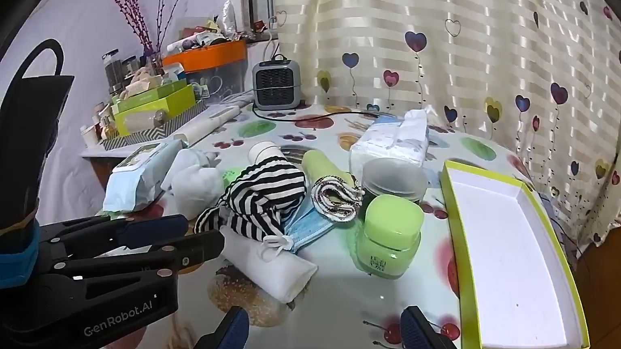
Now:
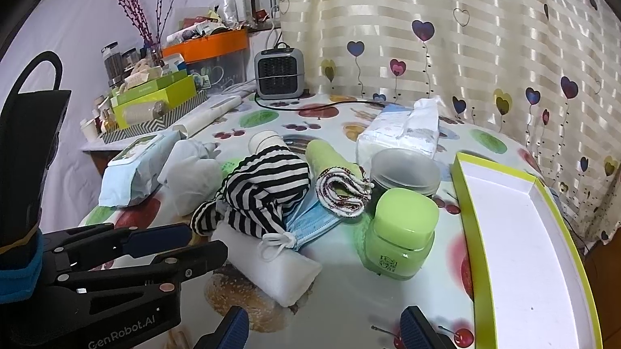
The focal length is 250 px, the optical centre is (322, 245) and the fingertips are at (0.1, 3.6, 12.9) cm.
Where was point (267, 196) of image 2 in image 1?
[267, 202]
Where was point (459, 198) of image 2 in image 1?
[447, 204]
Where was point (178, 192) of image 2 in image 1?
[181, 198]
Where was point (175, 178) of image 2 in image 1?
[179, 185]
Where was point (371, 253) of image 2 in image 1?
[362, 254]
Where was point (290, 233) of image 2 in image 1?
[288, 236]
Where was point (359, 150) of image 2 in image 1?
[352, 159]
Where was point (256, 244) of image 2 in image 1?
[256, 246]
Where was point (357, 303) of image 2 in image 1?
[350, 300]
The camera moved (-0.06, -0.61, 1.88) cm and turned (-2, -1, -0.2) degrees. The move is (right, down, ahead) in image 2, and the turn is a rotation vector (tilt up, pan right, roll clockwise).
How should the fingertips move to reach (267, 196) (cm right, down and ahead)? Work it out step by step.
Same point in image 1: (267, 202)
Lens distortion: small
With the camera's turn undone = (267, 202) rotated by (2, 1, 0.2) degrees = (271, 193)
Shift in x = 271 - 267 = 4 px, too small to triangulate
Depth by eye ≈ 18.8 cm
Right of the camera = (x - centre x) * depth / focal length = (267 - 322) * 18.8 / 250 = -4.1 cm
Down from the camera = (y - centre y) * depth / focal length = (196 - 245) * 18.8 / 250 = -3.7 cm
Offset = (right, down, depth) - fingertips = (-4.1, -3.7, 18.8) - (0.1, 3.6, 12.9) = (-4.2, -7.3, 5.9) cm
Is that point where the fingertips would close? no
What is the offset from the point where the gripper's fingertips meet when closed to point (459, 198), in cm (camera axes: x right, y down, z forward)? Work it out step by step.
Same point in image 1: (447, 204)
Lens distortion: too large to triangulate
Depth by eye ≈ 26.6 cm
Right of the camera ≈ 16.7 cm
Down from the camera ≈ -5.7 cm
Offset = (right, down, depth) - fingertips = (16.7, -5.7, 26.6) - (0.1, 3.6, 12.9) = (16.6, -9.3, 13.7) cm
Is that point where the fingertips would close? no
